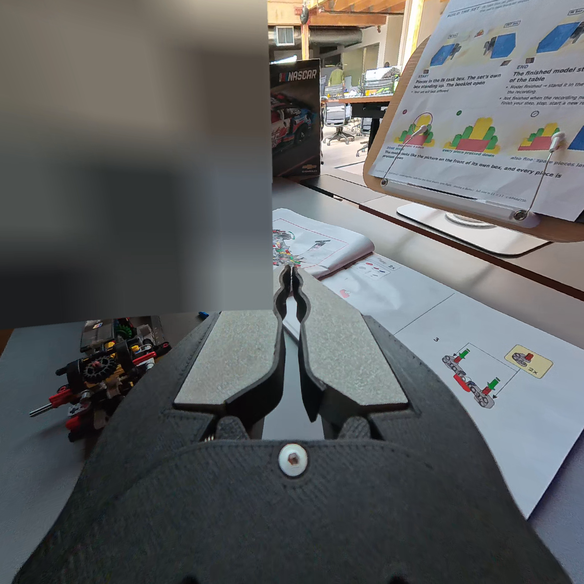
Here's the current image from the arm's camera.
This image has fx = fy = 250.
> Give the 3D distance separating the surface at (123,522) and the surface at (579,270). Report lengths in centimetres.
about 47.0 cm
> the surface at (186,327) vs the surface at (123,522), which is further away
the surface at (186,327)
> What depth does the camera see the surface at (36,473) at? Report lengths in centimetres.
about 17.6 cm
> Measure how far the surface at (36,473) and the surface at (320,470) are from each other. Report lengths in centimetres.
about 24.7 cm
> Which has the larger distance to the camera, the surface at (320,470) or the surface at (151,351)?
the surface at (151,351)
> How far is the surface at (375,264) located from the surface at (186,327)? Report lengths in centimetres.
about 25.9 cm
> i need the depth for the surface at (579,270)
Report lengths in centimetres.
about 30.3 cm
